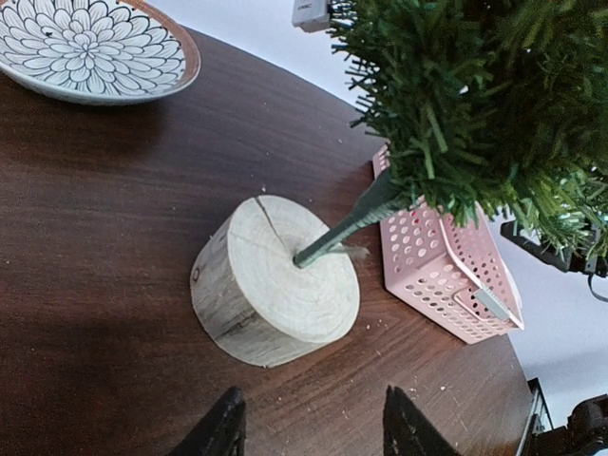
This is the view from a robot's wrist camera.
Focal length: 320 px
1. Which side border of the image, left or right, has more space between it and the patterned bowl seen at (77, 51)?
right
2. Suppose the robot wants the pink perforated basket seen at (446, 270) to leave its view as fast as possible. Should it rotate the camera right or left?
left
